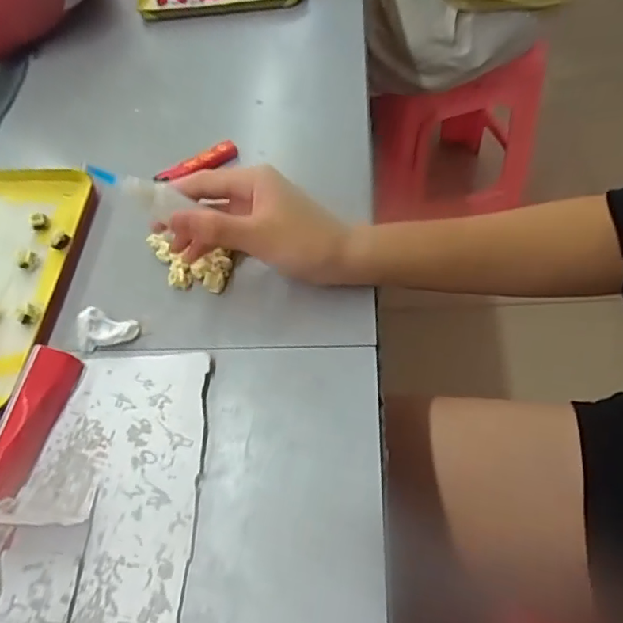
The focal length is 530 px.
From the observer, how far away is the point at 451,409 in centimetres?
47.2

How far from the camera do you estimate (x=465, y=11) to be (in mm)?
832

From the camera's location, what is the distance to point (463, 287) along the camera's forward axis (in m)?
0.396

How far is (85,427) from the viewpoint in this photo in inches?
13.63

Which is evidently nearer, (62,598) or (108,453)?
(62,598)

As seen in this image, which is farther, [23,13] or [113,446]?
[23,13]

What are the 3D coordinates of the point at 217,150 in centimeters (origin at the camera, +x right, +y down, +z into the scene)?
(-8.5, -14.2, 46.8)

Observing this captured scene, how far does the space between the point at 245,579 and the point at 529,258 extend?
11.16 inches

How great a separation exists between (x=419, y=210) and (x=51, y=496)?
933mm

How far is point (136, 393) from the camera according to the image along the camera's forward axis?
0.355 meters

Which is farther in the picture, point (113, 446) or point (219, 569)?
point (113, 446)

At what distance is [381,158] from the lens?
40.27 inches

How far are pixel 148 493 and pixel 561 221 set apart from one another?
0.330m

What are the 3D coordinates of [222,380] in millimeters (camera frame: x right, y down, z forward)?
(-62, 48, 357)

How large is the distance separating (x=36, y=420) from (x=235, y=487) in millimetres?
139

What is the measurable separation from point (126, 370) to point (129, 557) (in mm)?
126

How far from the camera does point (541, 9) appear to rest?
0.843 meters

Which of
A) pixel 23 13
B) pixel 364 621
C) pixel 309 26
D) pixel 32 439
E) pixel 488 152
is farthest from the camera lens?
pixel 488 152

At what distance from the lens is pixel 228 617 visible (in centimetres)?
28.1

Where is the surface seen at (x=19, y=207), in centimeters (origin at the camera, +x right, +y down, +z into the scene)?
(-26.4, -9.3, 46.2)

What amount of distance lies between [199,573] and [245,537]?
0.105 feet

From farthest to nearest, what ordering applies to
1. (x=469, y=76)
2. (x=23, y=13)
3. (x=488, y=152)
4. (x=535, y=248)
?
(x=488, y=152) > (x=469, y=76) > (x=23, y=13) > (x=535, y=248)

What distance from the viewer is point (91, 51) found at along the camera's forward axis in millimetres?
623
